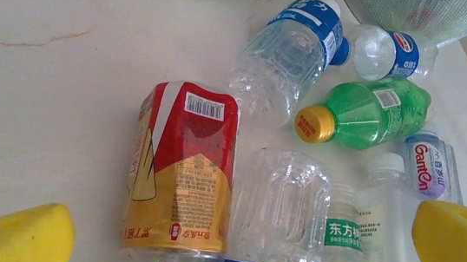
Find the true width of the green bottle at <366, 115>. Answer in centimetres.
Close to 5.6 cm.
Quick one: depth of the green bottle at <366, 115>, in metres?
That's 0.282 m.
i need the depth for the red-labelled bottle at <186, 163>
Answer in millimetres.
It's about 176 mm away.
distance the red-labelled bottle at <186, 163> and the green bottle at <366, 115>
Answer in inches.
I'd say 6.7 in.
